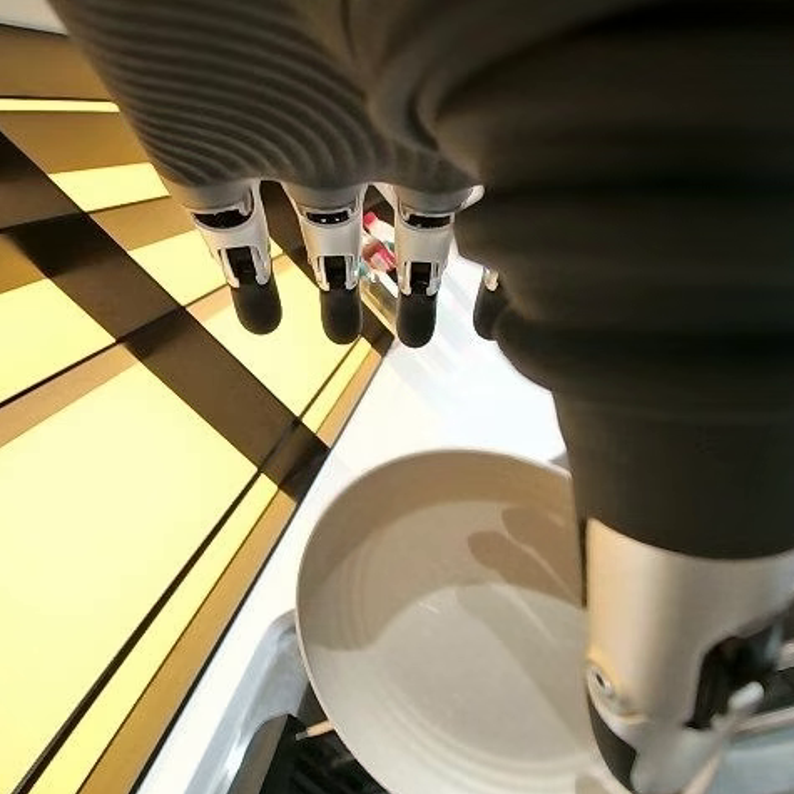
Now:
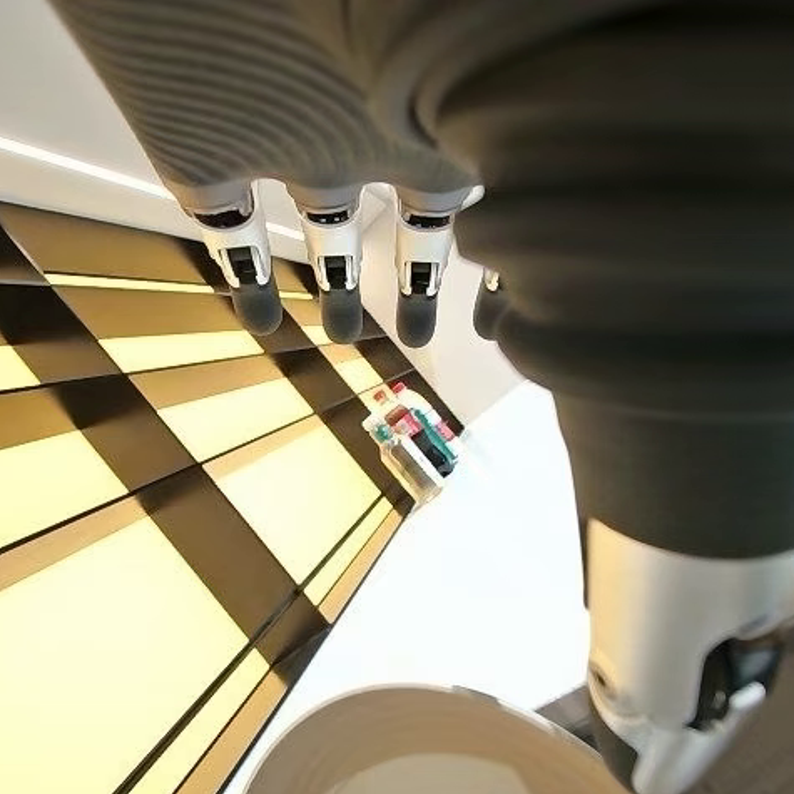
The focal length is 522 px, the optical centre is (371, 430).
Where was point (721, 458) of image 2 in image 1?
on the gripper
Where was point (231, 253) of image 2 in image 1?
on the gripper
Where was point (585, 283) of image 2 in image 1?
on the gripper
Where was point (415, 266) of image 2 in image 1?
on the gripper
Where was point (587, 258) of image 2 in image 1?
on the gripper
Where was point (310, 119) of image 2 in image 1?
on the gripper
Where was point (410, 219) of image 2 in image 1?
on the gripper
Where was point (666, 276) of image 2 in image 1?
on the gripper
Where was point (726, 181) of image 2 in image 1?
on the gripper
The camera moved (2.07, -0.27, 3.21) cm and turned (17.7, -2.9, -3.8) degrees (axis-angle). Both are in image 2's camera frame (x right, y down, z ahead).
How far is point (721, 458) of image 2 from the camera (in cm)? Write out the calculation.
In image 1: it moves with the camera, so can't triangulate
Depth: about 5.5 cm
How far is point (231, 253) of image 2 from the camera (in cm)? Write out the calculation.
In image 1: it moves with the camera, so can't triangulate
Depth: about 15.1 cm
